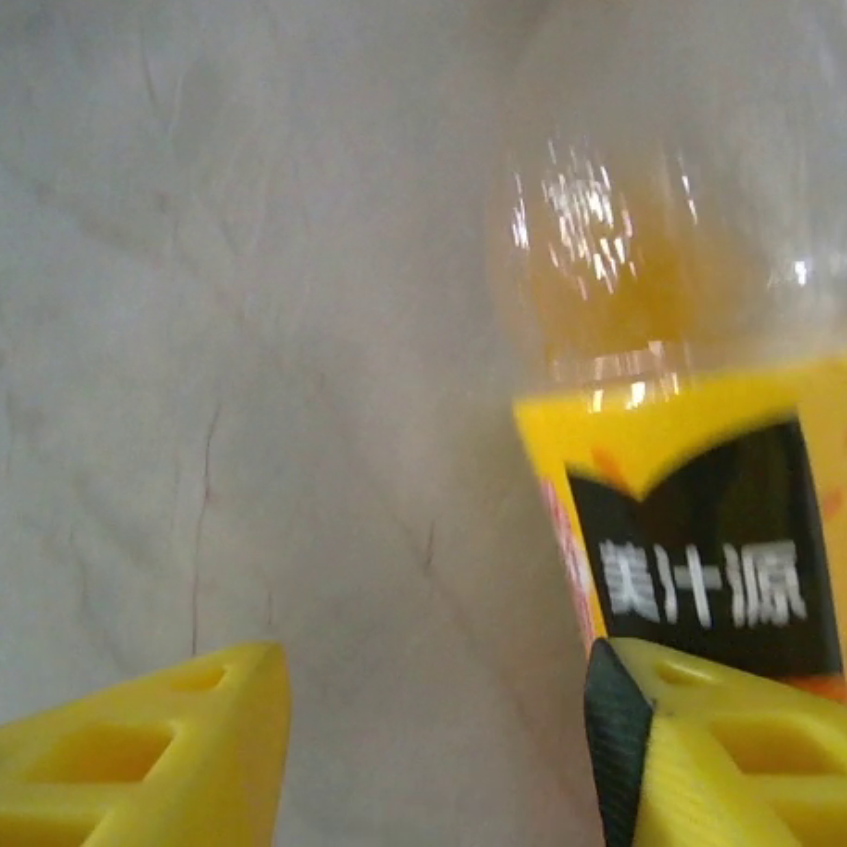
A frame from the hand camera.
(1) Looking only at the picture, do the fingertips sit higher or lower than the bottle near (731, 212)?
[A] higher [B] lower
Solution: [B]
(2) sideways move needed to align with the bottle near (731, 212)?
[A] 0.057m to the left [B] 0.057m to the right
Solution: [B]
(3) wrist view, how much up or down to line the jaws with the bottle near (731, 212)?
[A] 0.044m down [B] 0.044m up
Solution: [B]
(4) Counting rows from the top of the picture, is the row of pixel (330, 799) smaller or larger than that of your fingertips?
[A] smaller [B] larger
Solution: [B]
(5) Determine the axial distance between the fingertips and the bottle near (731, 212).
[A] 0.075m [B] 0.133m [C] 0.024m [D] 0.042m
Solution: [A]
